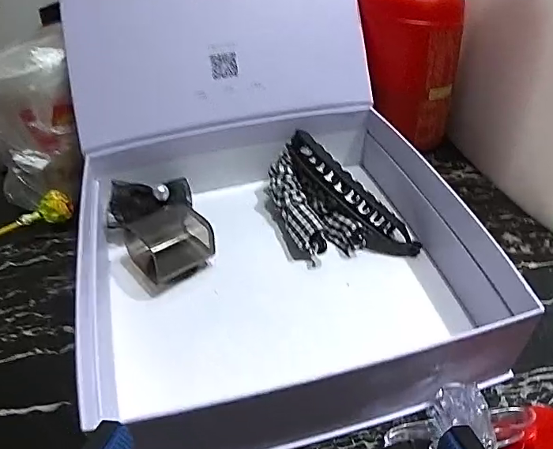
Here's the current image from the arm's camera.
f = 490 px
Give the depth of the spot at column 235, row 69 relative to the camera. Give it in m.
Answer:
0.346 m.
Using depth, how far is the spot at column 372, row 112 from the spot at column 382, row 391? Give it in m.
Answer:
0.230 m.
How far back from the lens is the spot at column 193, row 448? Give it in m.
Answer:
0.200 m.
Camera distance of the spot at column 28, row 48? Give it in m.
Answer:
0.310 m.
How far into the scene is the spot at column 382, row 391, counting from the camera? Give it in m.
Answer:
0.212 m.
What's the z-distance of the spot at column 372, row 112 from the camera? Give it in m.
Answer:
0.369 m.
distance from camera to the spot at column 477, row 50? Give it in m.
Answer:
0.370 m.
